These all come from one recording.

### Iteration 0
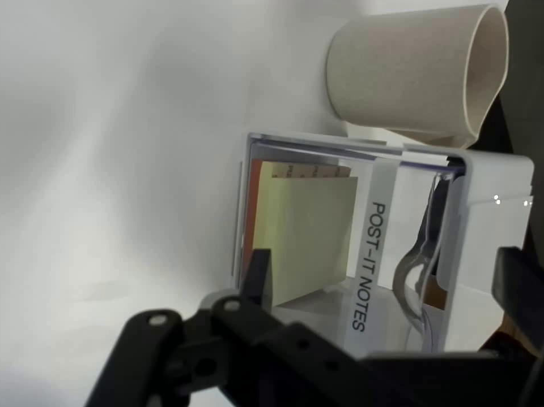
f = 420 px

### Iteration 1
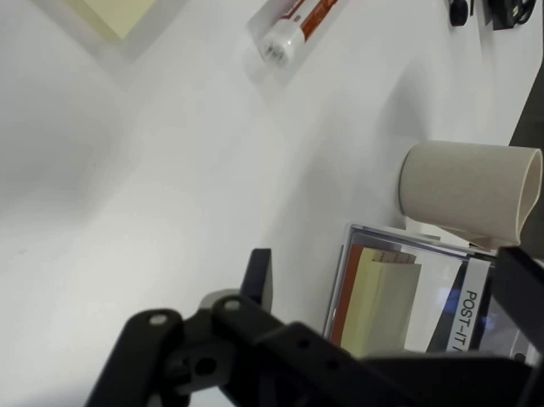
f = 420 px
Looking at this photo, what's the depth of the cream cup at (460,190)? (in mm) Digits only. 327
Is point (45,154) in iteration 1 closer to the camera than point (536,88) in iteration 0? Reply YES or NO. YES
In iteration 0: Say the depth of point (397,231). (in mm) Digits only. 182
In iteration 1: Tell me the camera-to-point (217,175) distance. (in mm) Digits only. 215
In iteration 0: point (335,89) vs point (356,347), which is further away point (335,89)
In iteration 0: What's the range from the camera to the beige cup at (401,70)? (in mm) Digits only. 250
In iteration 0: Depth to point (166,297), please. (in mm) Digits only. 238
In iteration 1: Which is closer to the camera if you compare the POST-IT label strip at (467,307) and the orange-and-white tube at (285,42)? orange-and-white tube
